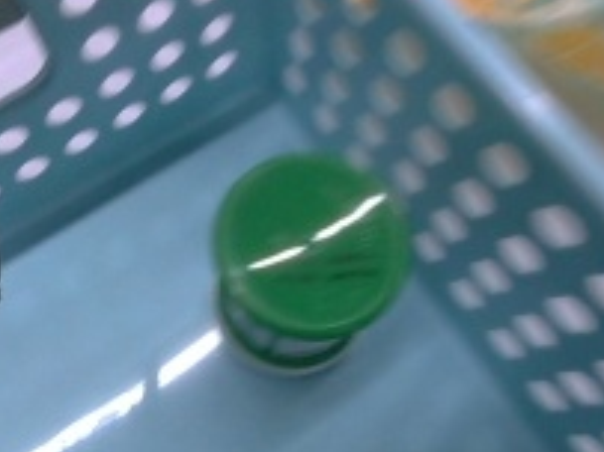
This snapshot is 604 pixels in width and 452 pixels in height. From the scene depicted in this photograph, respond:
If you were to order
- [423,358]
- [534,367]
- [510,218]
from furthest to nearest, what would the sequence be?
[423,358], [534,367], [510,218]

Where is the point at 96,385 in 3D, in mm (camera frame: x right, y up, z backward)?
(-55, -43, -171)

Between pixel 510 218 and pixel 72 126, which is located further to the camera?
pixel 72 126

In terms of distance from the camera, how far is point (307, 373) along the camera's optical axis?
16.7 centimetres

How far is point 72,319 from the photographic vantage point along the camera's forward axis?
0.577 feet

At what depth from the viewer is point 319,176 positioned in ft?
0.446

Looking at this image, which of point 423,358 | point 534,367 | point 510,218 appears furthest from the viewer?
point 423,358

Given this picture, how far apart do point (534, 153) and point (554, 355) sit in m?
0.052

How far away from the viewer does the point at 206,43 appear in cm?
16.9

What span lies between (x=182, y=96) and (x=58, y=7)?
0.054 meters

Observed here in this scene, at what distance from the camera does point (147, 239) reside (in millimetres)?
185

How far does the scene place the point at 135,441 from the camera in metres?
0.167

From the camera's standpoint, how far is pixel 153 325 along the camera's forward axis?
0.177 m

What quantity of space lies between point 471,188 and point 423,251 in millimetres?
37

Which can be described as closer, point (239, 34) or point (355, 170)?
point (355, 170)

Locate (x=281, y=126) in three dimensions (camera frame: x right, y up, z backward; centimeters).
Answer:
(-0.7, 3.1, -20.0)

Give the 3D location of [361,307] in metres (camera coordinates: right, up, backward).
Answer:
(0.011, -0.016, -0.127)

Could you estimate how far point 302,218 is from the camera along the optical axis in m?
0.132

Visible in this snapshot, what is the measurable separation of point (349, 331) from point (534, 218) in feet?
0.136

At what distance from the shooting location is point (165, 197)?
189mm

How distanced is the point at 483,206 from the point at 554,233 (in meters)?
0.018

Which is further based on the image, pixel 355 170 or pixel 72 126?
pixel 72 126
